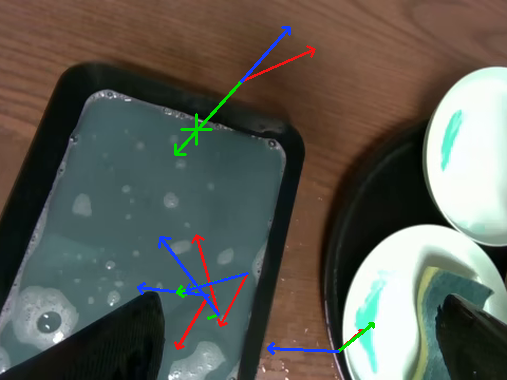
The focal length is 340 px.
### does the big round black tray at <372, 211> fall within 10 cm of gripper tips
No

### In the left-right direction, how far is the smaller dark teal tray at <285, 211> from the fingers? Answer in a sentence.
Measured left/right from the fingertips, the smaller dark teal tray at <285, 211> sits 1.4 cm to the left.

